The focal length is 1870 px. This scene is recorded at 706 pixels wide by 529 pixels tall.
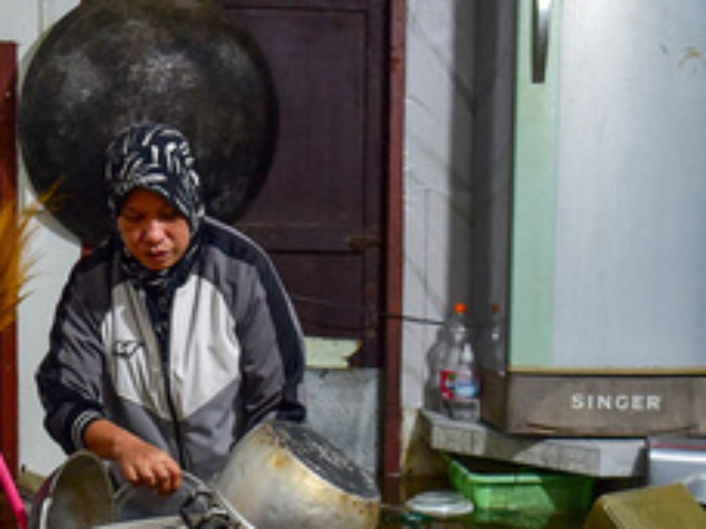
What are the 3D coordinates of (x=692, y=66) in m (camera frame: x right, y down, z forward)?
(1.11, -0.65, 6.18)

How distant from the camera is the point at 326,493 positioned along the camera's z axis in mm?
3572

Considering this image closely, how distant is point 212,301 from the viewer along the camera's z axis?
4146 millimetres

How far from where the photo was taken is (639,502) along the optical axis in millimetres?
5101

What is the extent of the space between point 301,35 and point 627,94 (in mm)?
1342

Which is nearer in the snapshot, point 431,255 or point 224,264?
point 224,264

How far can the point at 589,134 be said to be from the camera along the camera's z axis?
6176mm

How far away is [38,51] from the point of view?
661 centimetres

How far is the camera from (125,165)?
3985mm

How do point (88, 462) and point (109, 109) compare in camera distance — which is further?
point (109, 109)

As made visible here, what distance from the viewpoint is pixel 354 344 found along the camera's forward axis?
6.76m

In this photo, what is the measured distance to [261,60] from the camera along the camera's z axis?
668 centimetres

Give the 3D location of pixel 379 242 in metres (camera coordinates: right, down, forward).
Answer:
(0.10, -0.08, 6.94)

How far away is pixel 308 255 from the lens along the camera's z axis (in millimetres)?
6944

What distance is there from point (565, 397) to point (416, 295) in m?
0.93

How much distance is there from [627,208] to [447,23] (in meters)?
1.13

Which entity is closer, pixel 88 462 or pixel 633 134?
pixel 88 462

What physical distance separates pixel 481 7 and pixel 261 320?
9.65ft

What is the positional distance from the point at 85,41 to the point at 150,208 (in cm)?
257

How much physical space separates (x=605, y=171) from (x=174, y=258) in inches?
97.6

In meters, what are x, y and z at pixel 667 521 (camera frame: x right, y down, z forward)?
(0.86, 0.70, 5.07)
